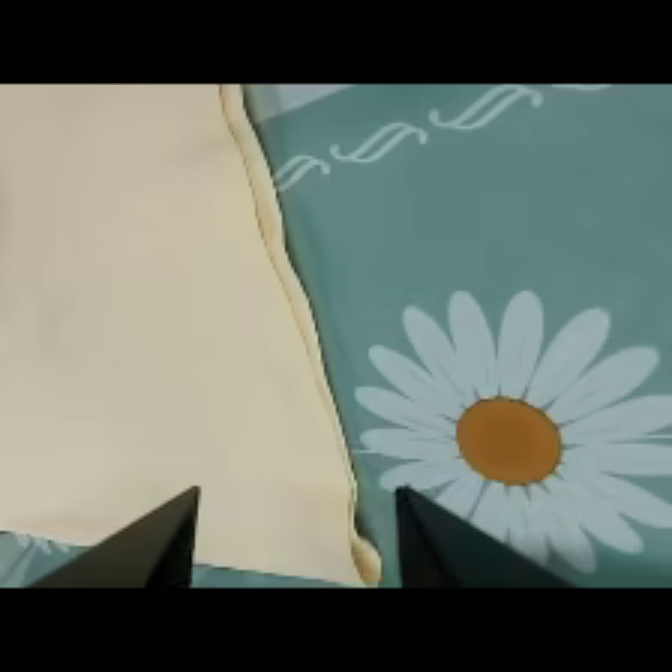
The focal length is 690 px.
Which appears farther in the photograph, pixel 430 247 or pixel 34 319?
pixel 34 319

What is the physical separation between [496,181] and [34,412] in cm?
28.3

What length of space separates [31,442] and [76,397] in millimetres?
58

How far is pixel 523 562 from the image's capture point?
0.474 ft

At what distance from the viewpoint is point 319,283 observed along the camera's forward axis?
26.5 cm

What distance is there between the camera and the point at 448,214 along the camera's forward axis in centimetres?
22.7

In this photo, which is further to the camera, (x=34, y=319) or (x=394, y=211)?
(x=34, y=319)

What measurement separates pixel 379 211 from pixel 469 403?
8.0cm

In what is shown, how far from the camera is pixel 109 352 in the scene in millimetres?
341

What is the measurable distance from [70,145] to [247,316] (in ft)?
0.33

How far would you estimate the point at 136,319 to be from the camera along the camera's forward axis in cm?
32.1

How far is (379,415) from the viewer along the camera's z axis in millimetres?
282

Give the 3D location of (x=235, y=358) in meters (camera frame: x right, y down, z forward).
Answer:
(-0.025, -0.007, 0.304)

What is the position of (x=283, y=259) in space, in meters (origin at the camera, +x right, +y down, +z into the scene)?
(-0.003, -0.044, 0.265)

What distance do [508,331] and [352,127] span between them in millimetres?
87

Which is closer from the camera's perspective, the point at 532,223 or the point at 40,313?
the point at 532,223

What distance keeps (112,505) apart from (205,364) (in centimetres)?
13.1

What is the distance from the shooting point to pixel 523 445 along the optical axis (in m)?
0.26

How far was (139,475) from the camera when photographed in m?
0.37

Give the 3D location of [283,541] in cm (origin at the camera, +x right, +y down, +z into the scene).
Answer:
(-0.4, 8.4, 34.3)

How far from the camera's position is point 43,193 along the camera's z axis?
1.002 ft
